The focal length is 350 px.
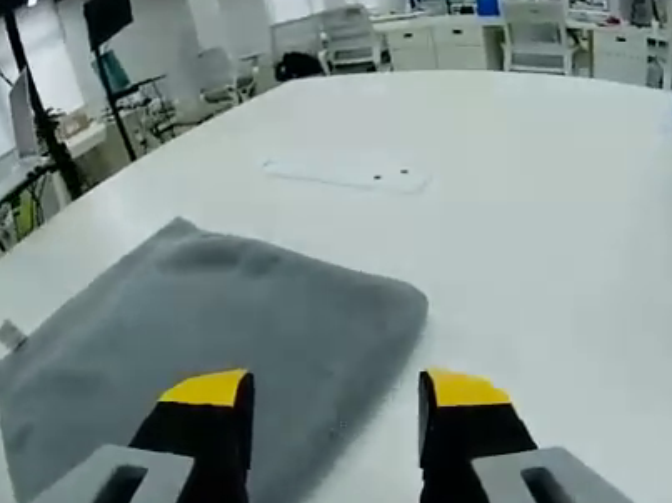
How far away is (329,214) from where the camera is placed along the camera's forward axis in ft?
1.259

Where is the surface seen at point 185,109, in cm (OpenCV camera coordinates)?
(-144.3, -135.1, 297.1)

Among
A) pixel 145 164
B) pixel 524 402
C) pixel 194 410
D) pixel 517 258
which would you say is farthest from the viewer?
pixel 145 164

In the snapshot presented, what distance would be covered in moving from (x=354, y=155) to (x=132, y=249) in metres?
0.340

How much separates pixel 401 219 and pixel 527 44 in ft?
7.790

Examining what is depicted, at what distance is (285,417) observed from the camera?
20.6 cm

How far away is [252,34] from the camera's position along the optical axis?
3944mm

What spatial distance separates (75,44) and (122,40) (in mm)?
685

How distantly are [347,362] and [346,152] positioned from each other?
13.92 inches

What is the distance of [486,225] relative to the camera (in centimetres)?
30.8

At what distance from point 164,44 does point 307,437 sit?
5373mm

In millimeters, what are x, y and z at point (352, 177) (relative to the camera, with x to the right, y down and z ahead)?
(21, -94, 439)

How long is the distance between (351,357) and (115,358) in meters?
0.216

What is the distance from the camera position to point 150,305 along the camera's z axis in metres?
0.322

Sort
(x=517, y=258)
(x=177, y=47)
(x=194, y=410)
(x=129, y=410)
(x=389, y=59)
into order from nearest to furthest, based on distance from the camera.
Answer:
(x=194, y=410) < (x=129, y=410) < (x=517, y=258) < (x=389, y=59) < (x=177, y=47)

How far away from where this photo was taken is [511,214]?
12.22 inches

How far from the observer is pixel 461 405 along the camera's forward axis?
83 mm

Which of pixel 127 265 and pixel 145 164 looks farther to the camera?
pixel 145 164

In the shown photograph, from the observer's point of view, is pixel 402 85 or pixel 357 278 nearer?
pixel 357 278

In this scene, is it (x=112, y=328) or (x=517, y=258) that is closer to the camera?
(x=517, y=258)

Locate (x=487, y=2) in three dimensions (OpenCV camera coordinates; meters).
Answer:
(1.403, -2.199, 2.370)

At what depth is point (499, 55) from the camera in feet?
7.147

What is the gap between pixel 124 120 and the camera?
1907 mm
